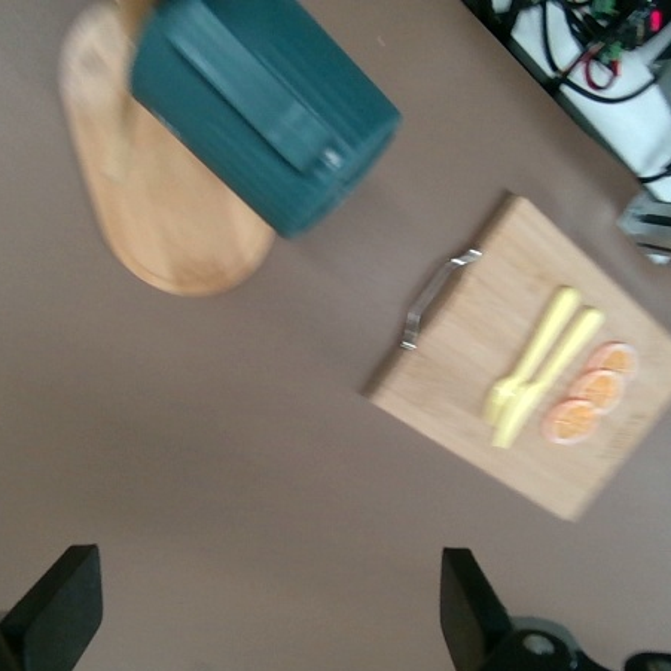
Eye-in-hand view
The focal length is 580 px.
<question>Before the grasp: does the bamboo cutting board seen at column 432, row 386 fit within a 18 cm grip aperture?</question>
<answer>No</answer>
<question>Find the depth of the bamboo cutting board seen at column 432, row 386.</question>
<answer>That's 578 mm.</answer>
